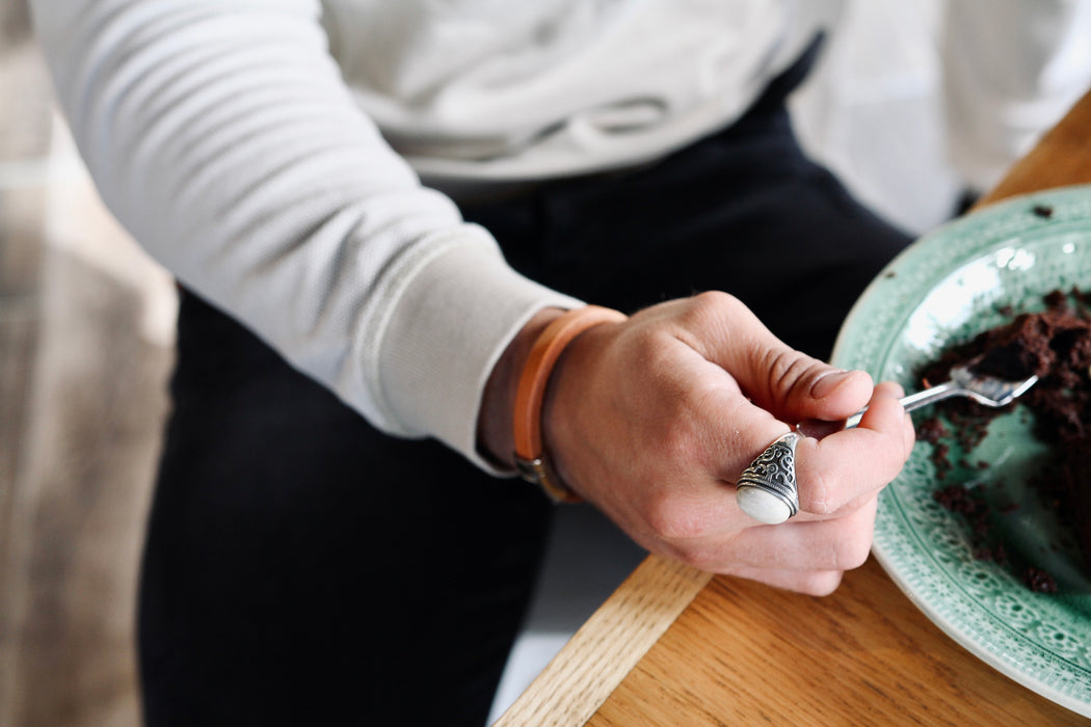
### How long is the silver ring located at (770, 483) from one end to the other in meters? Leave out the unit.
0.031

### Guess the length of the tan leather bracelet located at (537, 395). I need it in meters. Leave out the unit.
0.071

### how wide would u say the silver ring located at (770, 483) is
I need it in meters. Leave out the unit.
0.019

